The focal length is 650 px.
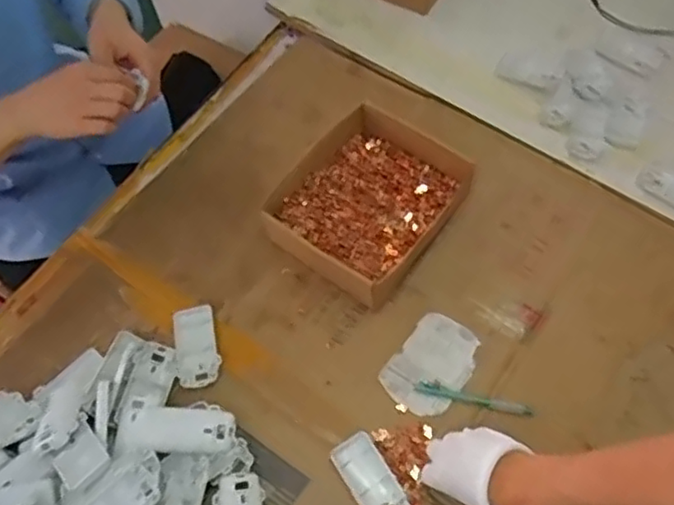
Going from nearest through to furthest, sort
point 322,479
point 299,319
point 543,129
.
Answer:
point 322,479, point 299,319, point 543,129

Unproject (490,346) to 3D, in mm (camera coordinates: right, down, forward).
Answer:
(175, 107, 733)

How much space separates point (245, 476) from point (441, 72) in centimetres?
58.6

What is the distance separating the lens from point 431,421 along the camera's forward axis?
703 mm

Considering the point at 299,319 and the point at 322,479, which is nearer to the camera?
the point at 322,479

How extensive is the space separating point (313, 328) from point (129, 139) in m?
0.480

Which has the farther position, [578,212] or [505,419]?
[578,212]

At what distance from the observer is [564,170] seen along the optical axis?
0.825 metres

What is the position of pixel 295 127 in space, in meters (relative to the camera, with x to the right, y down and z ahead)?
(-0.056, -0.172, 0.908)

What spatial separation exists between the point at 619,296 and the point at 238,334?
0.446 meters

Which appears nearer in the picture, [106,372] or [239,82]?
[106,372]

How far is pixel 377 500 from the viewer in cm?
66.3

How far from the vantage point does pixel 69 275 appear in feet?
2.679

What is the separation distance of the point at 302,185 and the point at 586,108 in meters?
0.394

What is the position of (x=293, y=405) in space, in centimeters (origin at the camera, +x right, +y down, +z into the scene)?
(-4.7, 16.7, 71.7)

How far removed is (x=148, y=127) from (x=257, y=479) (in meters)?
0.618

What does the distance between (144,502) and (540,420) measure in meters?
0.407

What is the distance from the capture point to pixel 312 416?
709mm

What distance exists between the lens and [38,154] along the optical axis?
943mm

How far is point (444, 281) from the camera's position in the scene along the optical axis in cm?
77.7

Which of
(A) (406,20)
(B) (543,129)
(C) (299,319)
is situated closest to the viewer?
(C) (299,319)

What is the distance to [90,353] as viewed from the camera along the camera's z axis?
75.0cm

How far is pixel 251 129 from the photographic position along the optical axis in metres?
0.916
